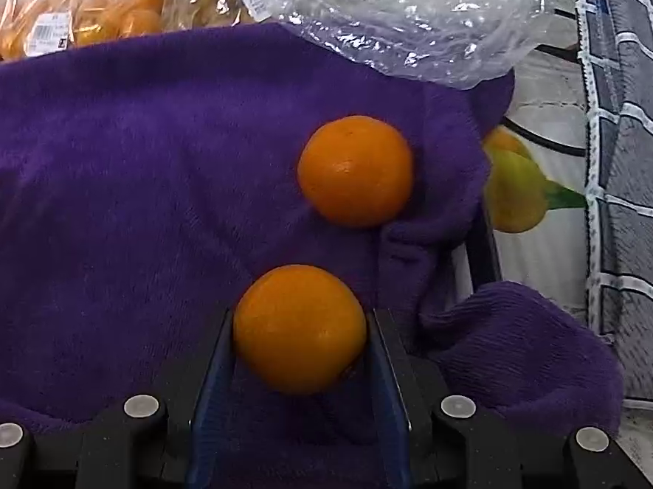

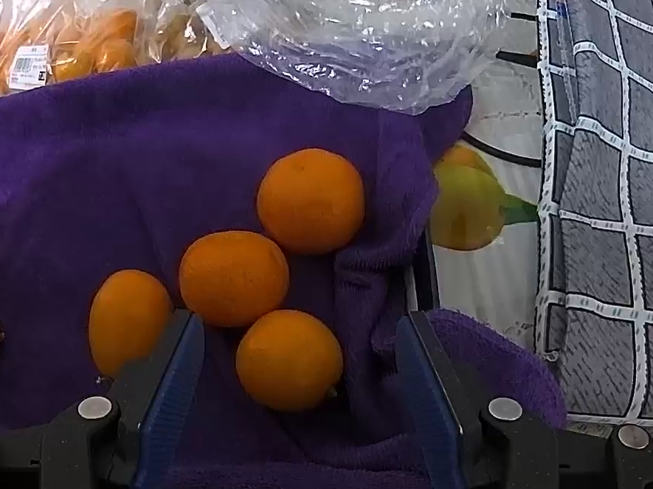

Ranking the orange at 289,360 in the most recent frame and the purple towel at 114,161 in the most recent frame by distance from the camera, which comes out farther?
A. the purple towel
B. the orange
A
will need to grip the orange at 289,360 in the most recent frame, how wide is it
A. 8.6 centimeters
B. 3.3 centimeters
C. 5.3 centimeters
B
